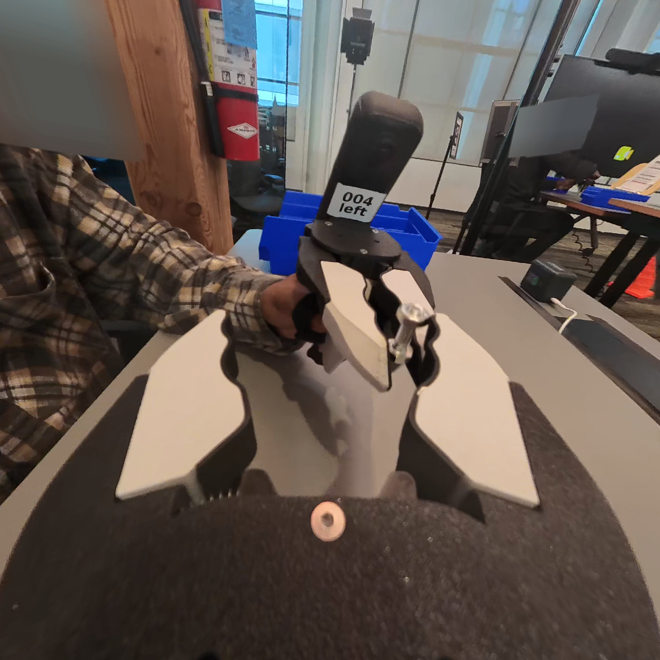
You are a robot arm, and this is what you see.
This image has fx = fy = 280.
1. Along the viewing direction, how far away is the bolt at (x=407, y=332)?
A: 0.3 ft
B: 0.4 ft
B
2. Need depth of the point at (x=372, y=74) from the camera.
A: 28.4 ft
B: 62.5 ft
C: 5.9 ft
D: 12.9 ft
D
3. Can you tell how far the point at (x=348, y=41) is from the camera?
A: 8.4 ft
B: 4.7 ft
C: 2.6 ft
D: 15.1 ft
A
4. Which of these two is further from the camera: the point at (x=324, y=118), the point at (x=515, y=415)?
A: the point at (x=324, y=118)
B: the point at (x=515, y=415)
A
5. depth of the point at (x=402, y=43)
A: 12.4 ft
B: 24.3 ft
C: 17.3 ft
A
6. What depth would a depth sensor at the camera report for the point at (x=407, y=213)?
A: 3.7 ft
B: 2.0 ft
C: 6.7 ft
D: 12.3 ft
B
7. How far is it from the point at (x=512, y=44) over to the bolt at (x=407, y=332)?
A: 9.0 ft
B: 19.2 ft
B
